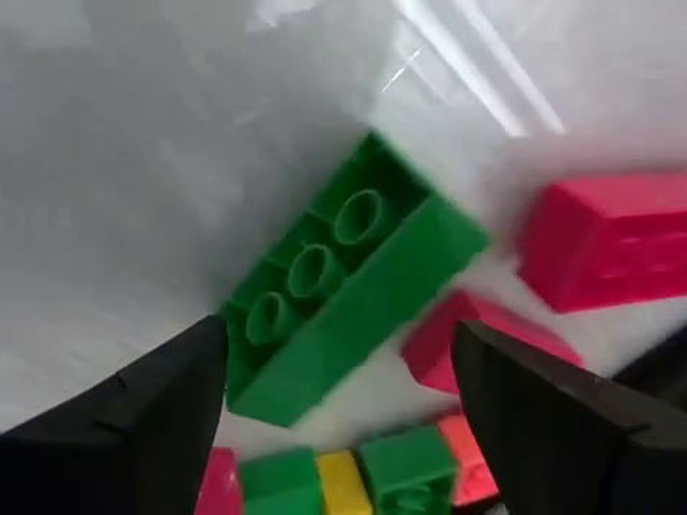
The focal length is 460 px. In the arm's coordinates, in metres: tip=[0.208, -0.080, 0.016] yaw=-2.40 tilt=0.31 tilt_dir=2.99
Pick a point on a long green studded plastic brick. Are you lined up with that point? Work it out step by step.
Long green studded plastic brick: pixel (341, 279)
Where the gripper would land: (342, 336)
Error right in the image ≈ -0.002 m
Error up in the image ≈ 0.019 m
Image right, in the arm's axes = (cos(yaw), sin(yaw)) = (cos(-2.40), sin(-2.40)) = (-0.737, -0.675)
Image up, in the arm's axes = (-sin(yaw), cos(yaw)) = (0.675, -0.737)
Move = error right · image right + error up · image up = -0.002 · (-0.737, -0.675) + 0.019 · (0.675, -0.737) = (0.014, -0.013) m
Target = tip + move = (0.208, -0.080) + (0.014, -0.013) = (0.222, -0.093) m
Distance to move = √(0.014² + (-0.013)²) = 0.019 m
Lined up (within 0.02 m)? 0.019 < 0.02, so yes
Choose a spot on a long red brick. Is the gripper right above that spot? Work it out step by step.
Long red brick: pixel (636, 235)
Where the gripper would land: (342, 336)
Error right in the image ≈ 0.076 m
Error up in the image ≈ 0.017 m
Image right, in the arm's axes = (cos(yaw), sin(yaw)) = (cos(-2.40), sin(-2.40)) = (-0.737, -0.675)
Image up, in the arm's axes = (-sin(yaw), cos(yaw)) = (0.675, -0.737)
Move = error right · image right + error up · image up = 0.076 · (-0.737, -0.675) + 0.017 · (0.675, -0.737) = (-0.045, -0.064) m
Target = tip + move = (0.208, -0.080) + (-0.045, -0.064) = (0.163, -0.144) m
Distance to move = √((-0.045)² + (-0.064)²) = 0.078 m
Lined up (within 0.02 m)? 0.078 ≥ 0.02, so no
